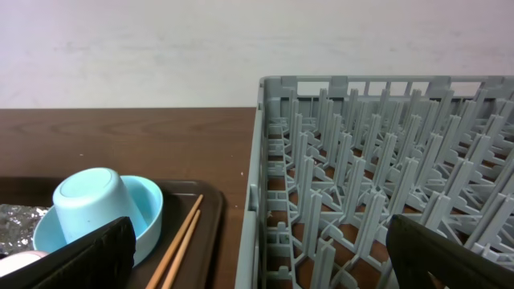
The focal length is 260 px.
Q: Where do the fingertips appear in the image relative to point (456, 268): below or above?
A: above
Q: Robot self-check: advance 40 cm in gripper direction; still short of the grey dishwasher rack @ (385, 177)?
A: no
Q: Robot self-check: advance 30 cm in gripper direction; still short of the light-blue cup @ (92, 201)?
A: no
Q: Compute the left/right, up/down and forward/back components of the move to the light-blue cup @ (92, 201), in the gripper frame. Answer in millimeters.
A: 147 mm to the left, 74 mm down, 119 mm forward
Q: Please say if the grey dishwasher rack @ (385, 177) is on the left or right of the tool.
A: right
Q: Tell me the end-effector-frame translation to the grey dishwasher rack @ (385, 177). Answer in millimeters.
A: 169 mm to the right, 108 mm down, 217 mm forward
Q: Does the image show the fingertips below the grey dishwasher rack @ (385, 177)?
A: yes
